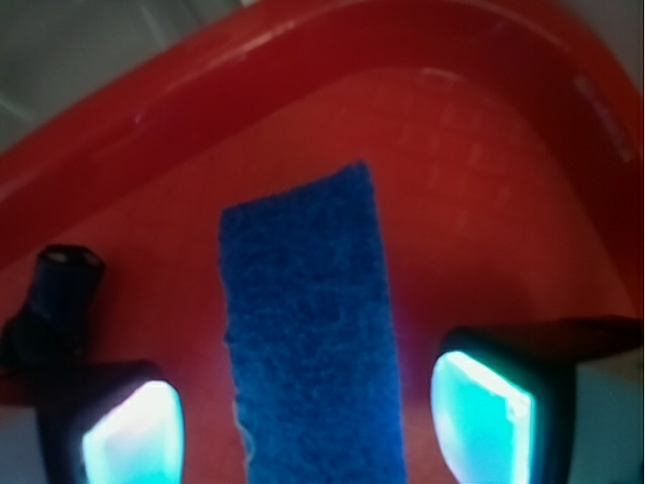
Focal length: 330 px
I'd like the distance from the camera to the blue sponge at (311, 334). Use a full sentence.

The blue sponge at (311, 334) has a depth from the camera of 60 mm.

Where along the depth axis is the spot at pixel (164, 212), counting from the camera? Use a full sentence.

In camera coordinates, the spot at pixel (164, 212) has a depth of 79 mm.

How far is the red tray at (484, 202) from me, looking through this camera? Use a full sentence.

Along the camera's viewing axis, the red tray at (484, 202) is 75 mm out.

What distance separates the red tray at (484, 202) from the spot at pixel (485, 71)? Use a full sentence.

Measured point to point, the red tray at (484, 202) and the spot at pixel (485, 71) are 32 mm apart.

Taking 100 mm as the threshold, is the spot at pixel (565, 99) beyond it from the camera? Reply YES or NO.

NO.

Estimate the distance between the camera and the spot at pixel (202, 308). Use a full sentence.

The distance from the camera to the spot at pixel (202, 308) is 77 mm.

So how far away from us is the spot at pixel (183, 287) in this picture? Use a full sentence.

The spot at pixel (183, 287) is at a depth of 77 mm.

